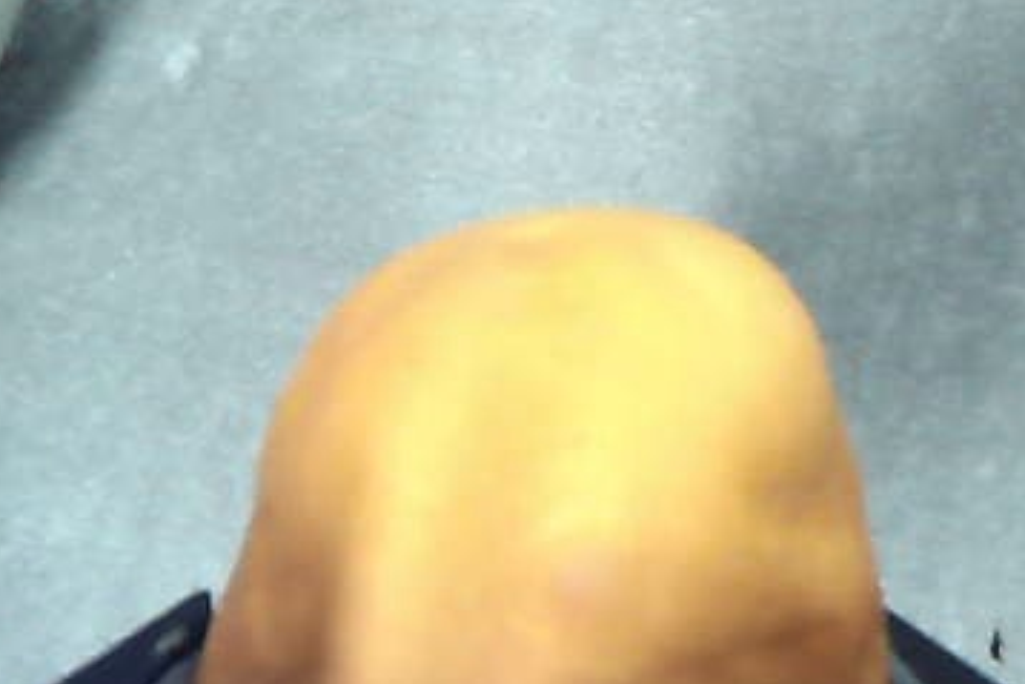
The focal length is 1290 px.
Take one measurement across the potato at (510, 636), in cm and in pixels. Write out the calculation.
Real size ≈ 5.6 cm
Edge pixels: (207, 636), (886, 636)
Apparent size = 886 - 207 = 679 px
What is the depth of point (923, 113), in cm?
25.8
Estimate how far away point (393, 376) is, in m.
0.096
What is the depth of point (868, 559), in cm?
10.8
